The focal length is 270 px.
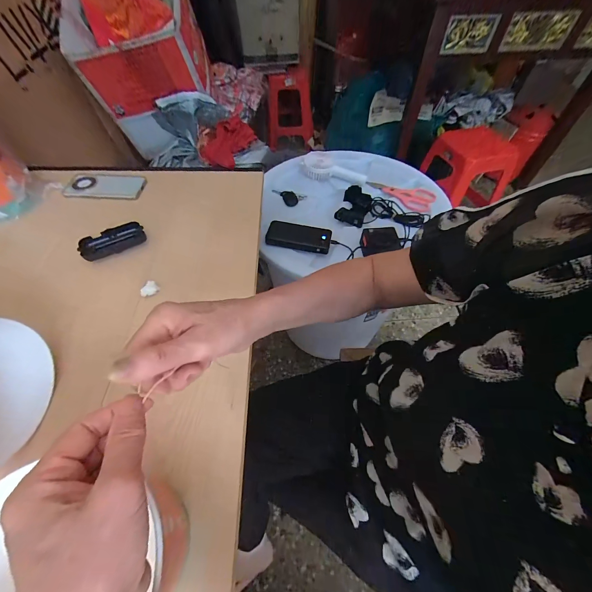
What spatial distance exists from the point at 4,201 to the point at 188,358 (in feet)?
2.108

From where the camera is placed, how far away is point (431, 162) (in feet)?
4.871

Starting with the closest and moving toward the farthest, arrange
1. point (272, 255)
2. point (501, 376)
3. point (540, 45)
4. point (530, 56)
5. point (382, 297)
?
point (501, 376)
point (382, 297)
point (272, 255)
point (540, 45)
point (530, 56)

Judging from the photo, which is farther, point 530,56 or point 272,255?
point 530,56

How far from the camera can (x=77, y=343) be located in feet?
1.450

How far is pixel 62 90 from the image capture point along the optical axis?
0.874 metres

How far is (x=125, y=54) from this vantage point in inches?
32.16

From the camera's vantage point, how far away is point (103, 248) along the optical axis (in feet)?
1.603

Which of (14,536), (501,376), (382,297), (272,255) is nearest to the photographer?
(14,536)

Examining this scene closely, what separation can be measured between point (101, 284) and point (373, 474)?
0.545m

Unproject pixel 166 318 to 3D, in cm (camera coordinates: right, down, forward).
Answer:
(-11.0, 1.9, 22.6)

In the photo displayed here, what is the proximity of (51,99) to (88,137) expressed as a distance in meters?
0.156

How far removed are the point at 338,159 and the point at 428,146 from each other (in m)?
1.599

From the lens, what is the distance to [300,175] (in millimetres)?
828

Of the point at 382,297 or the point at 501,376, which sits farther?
the point at 382,297

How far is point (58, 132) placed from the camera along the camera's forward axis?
0.949m

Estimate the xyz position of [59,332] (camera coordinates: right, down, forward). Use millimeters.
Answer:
(-383, 60, 434)

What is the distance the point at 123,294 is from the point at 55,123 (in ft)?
2.901

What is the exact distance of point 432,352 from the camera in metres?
0.292

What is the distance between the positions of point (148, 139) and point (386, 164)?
962 mm

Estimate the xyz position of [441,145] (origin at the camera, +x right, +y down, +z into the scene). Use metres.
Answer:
(0.780, -0.809, 1.437)

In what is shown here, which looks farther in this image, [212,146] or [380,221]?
[212,146]

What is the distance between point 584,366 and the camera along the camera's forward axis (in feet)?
0.558
